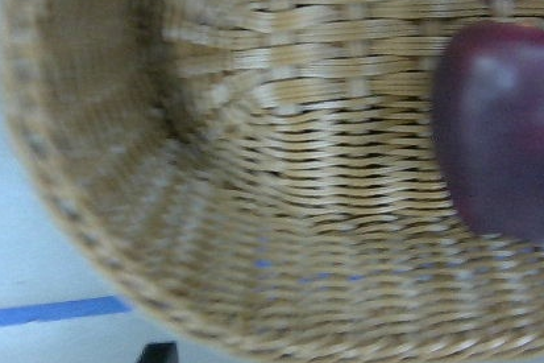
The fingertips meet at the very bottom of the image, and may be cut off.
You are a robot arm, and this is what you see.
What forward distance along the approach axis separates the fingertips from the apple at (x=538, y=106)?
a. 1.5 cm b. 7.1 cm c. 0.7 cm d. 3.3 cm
b

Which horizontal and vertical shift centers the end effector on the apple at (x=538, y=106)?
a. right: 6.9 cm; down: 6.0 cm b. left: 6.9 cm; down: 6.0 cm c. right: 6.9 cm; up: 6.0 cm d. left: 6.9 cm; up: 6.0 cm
c

